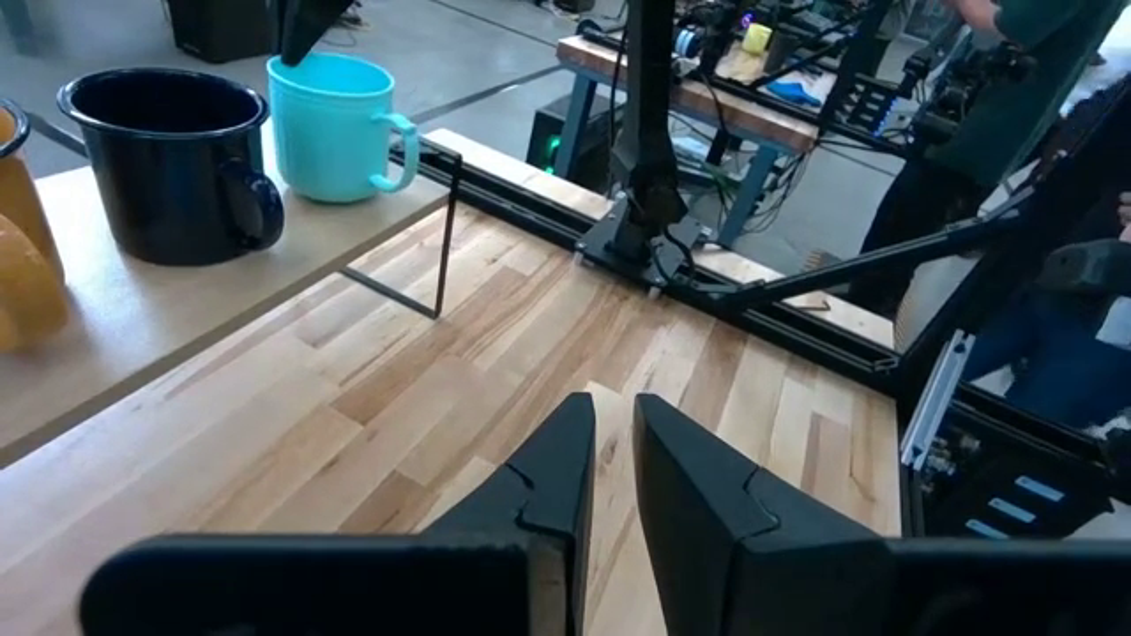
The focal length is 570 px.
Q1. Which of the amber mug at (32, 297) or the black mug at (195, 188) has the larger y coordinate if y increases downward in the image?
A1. the amber mug

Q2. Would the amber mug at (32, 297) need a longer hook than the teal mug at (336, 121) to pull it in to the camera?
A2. no

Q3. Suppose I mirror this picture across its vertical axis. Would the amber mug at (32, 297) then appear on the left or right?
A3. right

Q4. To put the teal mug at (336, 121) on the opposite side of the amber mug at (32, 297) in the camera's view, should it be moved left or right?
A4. left

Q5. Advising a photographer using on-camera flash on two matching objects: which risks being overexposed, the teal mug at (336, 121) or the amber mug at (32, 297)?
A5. the amber mug

